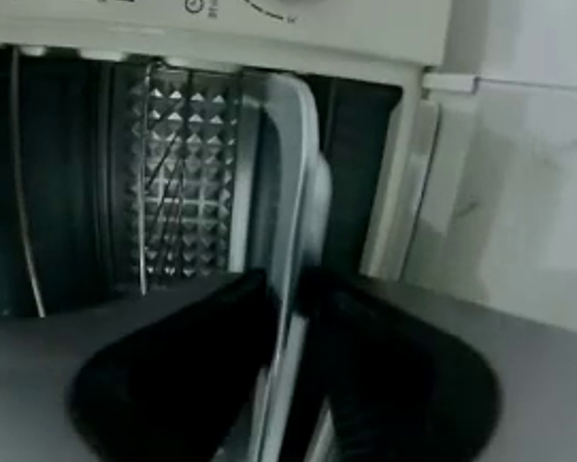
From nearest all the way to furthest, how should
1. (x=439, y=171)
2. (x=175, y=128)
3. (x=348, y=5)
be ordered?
(x=348, y=5), (x=439, y=171), (x=175, y=128)

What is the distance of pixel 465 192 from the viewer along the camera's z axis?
0.444 feet

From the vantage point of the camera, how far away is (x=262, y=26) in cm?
9.1

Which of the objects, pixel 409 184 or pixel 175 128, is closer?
pixel 409 184

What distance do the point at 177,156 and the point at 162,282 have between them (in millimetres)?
178

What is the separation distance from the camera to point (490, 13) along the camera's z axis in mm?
103

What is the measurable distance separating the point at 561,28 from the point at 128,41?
0.500 feet

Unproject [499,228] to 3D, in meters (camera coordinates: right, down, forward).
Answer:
(0.084, 0.004, 0.120)

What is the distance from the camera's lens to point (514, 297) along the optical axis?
11.5 cm

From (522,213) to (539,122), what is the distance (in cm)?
3.5

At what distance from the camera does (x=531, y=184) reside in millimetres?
103

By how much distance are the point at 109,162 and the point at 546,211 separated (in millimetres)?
393

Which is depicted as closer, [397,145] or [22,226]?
[397,145]

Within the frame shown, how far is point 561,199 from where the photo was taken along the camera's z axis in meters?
0.09

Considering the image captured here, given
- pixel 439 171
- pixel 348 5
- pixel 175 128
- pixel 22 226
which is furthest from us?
pixel 175 128

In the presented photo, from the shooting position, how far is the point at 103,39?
0.279 ft

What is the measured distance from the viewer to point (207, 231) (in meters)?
0.41

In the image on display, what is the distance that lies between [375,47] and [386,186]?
6.4cm

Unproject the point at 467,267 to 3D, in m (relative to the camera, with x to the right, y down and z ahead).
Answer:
(0.078, 0.020, 0.138)

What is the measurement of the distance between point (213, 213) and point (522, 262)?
1.128 ft

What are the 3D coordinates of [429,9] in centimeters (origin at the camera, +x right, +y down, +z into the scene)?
(5.7, -8.3, 9.9)

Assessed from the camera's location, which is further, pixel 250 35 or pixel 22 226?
pixel 22 226

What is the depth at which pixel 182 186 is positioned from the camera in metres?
0.38
